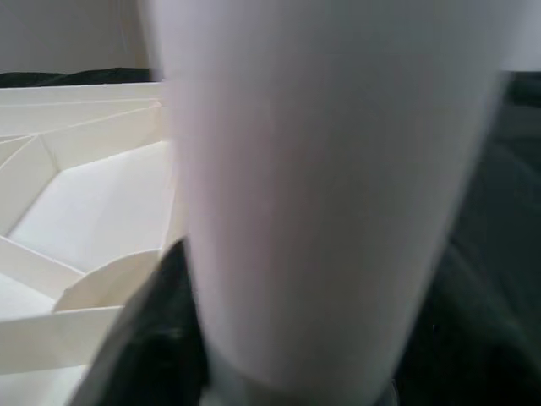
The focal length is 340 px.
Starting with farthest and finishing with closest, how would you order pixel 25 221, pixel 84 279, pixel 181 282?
pixel 25 221 → pixel 84 279 → pixel 181 282

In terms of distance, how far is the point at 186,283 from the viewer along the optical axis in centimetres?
6.1

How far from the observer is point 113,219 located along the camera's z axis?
210mm

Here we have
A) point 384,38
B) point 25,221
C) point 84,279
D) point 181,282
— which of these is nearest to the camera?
point 384,38

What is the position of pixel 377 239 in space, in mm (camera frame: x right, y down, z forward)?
(17, 6, 54)

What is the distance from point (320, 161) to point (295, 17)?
1.8 centimetres

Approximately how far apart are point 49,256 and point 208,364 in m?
0.158

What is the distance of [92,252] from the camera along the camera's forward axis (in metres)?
0.180

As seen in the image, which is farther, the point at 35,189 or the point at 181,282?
the point at 35,189

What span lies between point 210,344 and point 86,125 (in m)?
0.282

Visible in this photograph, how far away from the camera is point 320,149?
1.87 inches

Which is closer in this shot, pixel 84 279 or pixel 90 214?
pixel 84 279

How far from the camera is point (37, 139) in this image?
269 mm

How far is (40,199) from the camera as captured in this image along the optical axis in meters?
0.240

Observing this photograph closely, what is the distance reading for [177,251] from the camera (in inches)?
2.60

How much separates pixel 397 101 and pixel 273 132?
1.7 cm

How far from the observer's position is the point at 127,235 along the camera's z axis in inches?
7.61

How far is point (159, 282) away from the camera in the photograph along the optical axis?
0.061m

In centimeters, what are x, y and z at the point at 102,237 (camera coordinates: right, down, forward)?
(-9.5, 2.2, 19.4)

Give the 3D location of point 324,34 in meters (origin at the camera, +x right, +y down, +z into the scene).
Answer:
(0.007, -0.020, 0.041)

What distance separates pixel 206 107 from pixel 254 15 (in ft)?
0.046

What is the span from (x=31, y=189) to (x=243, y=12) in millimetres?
268
